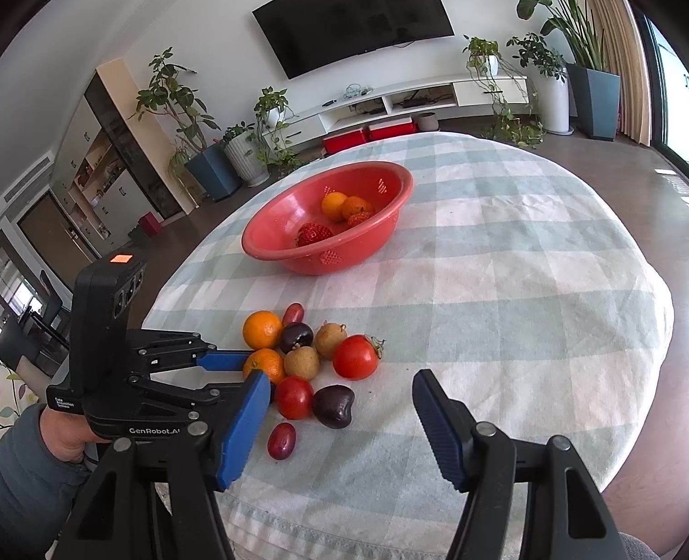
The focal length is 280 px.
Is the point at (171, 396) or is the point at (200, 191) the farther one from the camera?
the point at (200, 191)
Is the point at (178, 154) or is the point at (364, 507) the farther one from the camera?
the point at (178, 154)
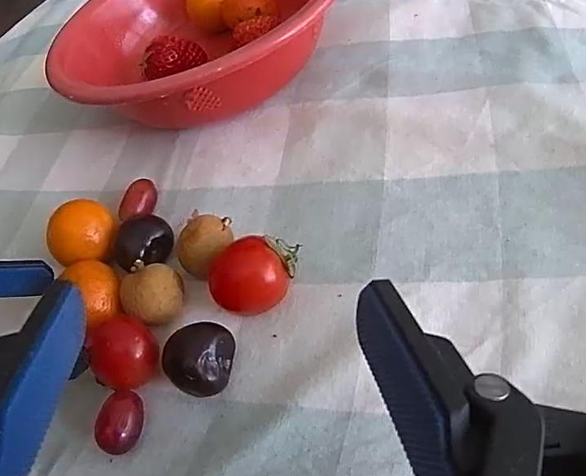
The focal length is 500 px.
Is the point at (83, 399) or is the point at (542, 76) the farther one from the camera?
the point at (542, 76)
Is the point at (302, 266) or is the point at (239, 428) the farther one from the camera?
the point at (302, 266)
